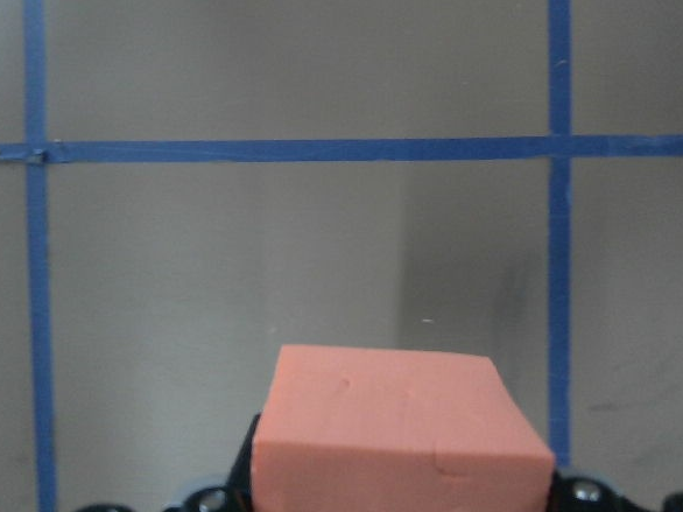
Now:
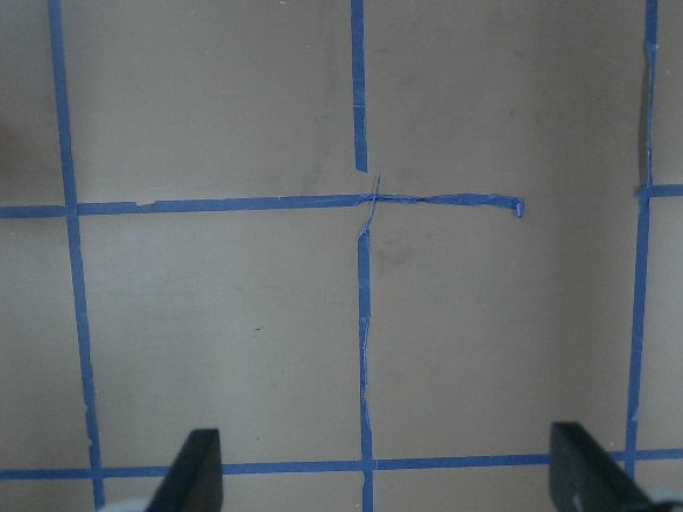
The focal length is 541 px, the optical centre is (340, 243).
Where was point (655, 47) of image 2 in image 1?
out of view
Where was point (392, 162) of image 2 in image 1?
out of view
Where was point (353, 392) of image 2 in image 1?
out of view
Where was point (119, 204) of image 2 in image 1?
out of view
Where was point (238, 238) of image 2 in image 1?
out of view
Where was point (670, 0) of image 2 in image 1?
out of view
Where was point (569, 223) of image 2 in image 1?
out of view
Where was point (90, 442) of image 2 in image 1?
out of view
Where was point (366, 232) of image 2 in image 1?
out of view
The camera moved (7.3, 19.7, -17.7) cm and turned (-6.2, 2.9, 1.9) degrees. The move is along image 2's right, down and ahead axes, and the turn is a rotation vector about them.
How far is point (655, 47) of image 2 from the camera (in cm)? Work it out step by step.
Same point in image 1: out of view, so can't triangulate
Depth: about 43.6 cm
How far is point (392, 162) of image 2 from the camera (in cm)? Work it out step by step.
Same point in image 1: out of view, so can't triangulate
Depth: about 45.0 cm
